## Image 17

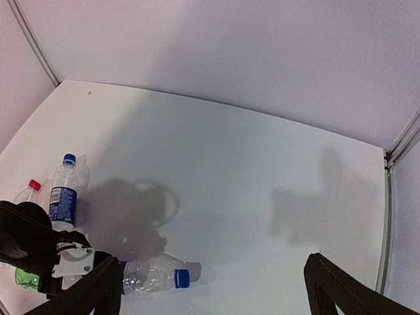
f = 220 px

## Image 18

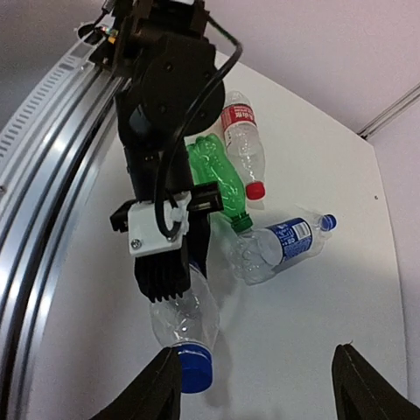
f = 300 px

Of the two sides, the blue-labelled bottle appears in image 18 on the right.
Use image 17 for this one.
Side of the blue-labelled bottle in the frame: left.
